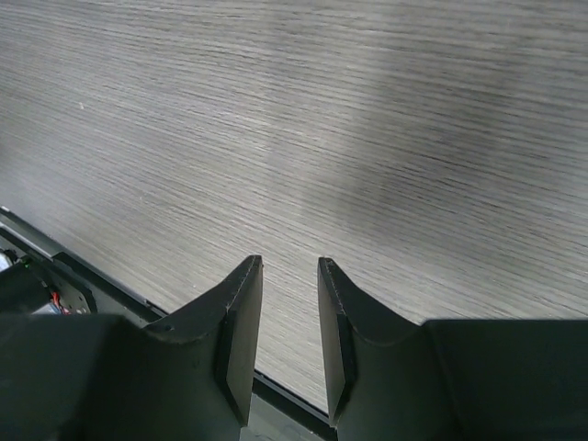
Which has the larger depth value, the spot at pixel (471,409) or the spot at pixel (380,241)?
My answer is the spot at pixel (380,241).

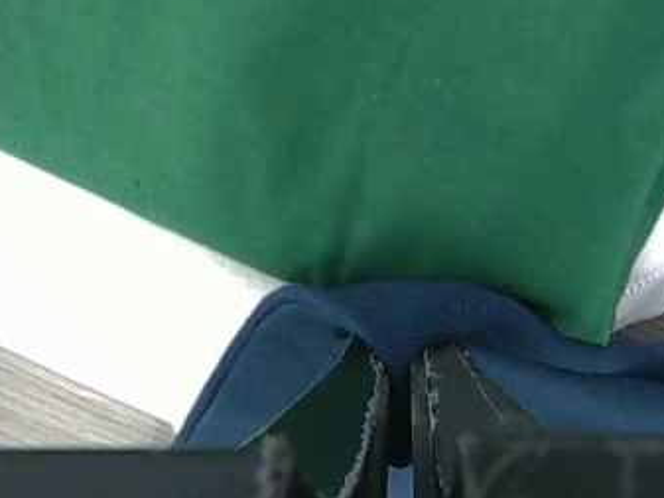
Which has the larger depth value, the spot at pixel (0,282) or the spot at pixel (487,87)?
My answer is the spot at pixel (0,282).

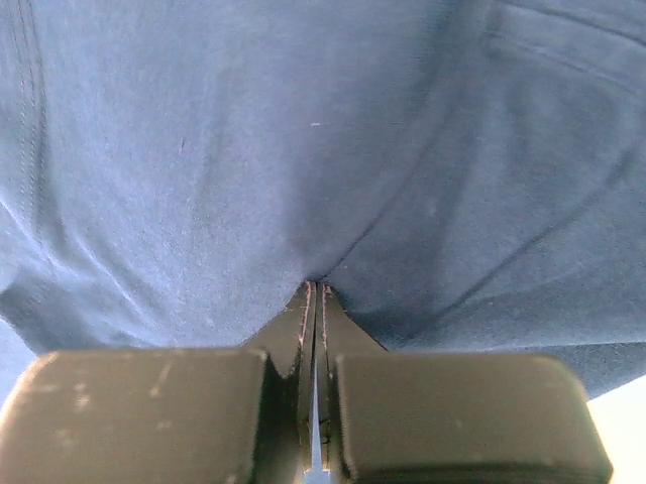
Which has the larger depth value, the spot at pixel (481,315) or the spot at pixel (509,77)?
My answer is the spot at pixel (481,315).

